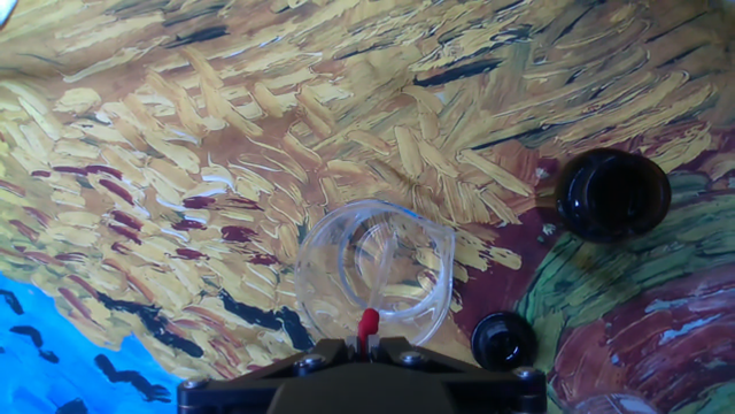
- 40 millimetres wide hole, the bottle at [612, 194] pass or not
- No
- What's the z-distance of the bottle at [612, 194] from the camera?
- Approximately 10.6 inches
